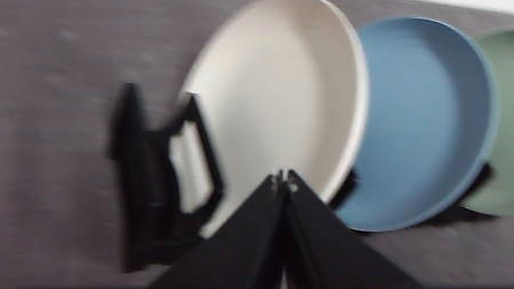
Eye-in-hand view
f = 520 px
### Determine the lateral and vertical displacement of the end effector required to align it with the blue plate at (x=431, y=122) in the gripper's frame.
5.1 inches to the right / 4.8 inches down

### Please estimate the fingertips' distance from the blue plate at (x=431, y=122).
approximately 13.8 inches

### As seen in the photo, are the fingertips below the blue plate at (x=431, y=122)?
yes

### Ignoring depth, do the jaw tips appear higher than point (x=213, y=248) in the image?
yes

